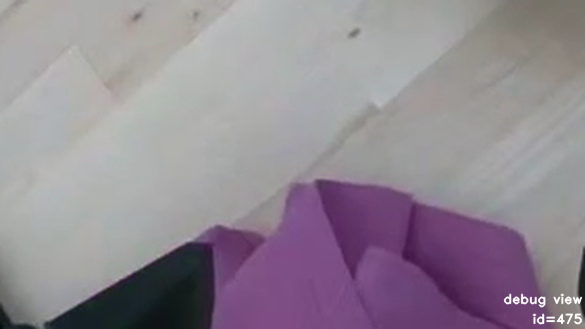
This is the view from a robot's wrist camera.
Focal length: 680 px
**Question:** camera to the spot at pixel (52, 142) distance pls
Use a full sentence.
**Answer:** The depth at the spot at pixel (52, 142) is 36.3 cm.

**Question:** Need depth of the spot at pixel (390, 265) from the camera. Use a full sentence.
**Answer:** Along the camera's viewing axis, the spot at pixel (390, 265) is 23.6 cm out.

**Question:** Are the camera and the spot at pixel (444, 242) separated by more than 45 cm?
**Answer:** No.

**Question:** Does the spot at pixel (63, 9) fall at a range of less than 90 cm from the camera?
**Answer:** Yes.

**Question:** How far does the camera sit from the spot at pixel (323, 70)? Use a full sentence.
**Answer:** The z-distance from the camera to the spot at pixel (323, 70) is 32.3 cm.

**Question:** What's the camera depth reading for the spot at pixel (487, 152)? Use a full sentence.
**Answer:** The distance between the lens and the spot at pixel (487, 152) is 29.4 cm.

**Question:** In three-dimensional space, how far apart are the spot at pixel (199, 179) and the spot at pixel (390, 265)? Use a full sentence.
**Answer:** The 3D distance between the spot at pixel (199, 179) and the spot at pixel (390, 265) comes to 12.9 cm.

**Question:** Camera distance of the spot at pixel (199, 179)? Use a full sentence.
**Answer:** Seen from the camera, the spot at pixel (199, 179) lies at a depth of 33.4 cm.

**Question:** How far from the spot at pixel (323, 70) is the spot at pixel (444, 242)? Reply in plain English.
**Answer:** Straight-line distance, the spot at pixel (444, 242) to the spot at pixel (323, 70): 10.3 cm.

